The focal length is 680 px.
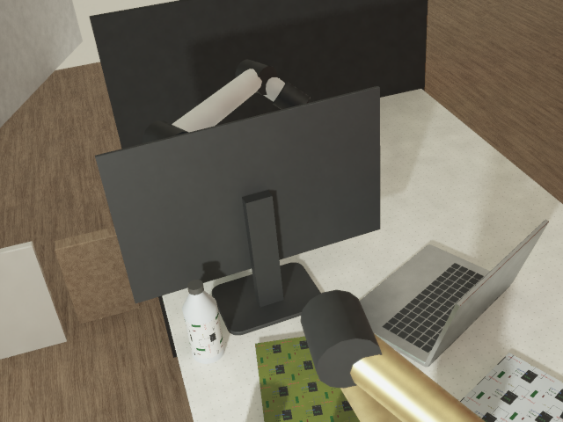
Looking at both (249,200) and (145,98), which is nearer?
(249,200)

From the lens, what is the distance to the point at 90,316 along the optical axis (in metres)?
2.819

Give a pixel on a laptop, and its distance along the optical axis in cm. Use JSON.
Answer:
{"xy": [433, 295], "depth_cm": 145.1}

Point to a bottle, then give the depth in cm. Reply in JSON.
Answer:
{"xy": [202, 324], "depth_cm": 130.3}

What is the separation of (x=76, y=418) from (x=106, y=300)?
0.527m

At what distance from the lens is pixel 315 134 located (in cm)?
132.7

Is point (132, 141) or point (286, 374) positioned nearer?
point (286, 374)

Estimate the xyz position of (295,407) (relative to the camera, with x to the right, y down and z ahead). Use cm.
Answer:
(2.5, 35.6, 123.7)

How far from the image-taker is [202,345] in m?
1.333

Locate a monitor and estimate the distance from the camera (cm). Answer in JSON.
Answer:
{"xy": [247, 204], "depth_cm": 132.2}

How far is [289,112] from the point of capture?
1.282 metres

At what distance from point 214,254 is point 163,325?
4.860ft

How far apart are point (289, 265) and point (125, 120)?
79.4cm

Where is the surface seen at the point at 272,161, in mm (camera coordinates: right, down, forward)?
(-18, -96, 1323)

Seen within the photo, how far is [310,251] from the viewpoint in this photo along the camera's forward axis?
1632 mm

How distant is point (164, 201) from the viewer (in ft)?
4.208

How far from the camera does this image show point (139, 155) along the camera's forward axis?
1.216m

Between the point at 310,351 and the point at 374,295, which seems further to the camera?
the point at 374,295

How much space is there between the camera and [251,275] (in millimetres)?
1562

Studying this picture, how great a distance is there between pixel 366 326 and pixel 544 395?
0.622m
